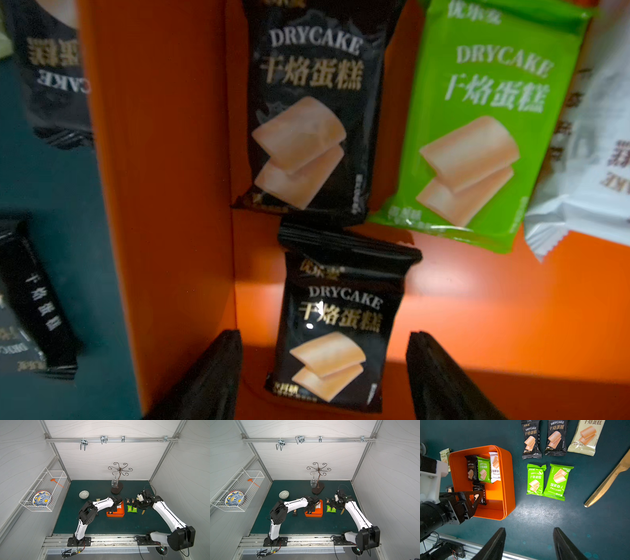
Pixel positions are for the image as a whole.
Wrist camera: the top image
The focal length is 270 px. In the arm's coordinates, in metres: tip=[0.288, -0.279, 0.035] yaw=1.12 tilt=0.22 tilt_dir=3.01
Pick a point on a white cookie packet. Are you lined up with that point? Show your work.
White cookie packet: at (626, 132)
Spot straight below the gripper: (326, 336)
Error right in the image ≈ 0.086 m
Error up in the image ≈ 0.070 m
Image right, in the arm's axes = (cos(yaw), sin(yaw)) = (cos(1.12), sin(1.12)) = (0.436, 0.900)
Image up, in the arm's axes = (-sin(yaw), cos(yaw)) = (-0.900, 0.436)
Move = error right × image right + error up × image up = 0.086 × (0.436, 0.900) + 0.070 × (-0.900, 0.436) = (-0.026, 0.108) m
Goal = tip + move = (0.288, -0.279) + (-0.026, 0.108) = (0.262, -0.171) m
Distance to move = √((-0.026)² + 0.108²) = 0.111 m
Lined up (within 0.02 m)? 0.111 ≥ 0.02, so no
